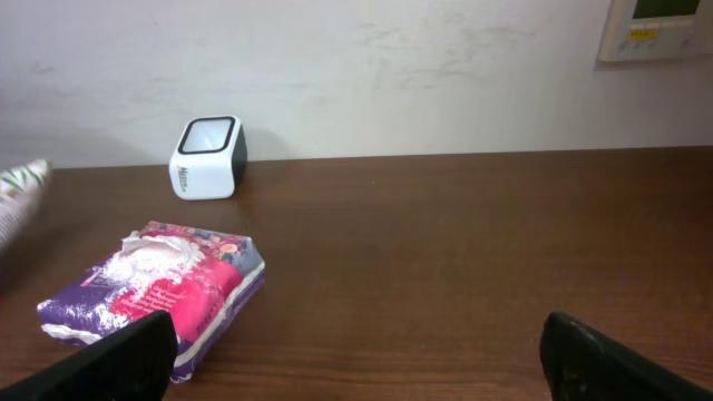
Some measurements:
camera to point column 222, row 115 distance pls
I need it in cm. 60.8
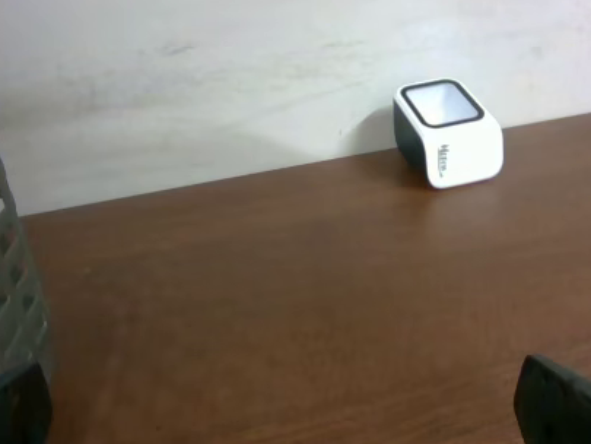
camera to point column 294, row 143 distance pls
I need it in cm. 63.1
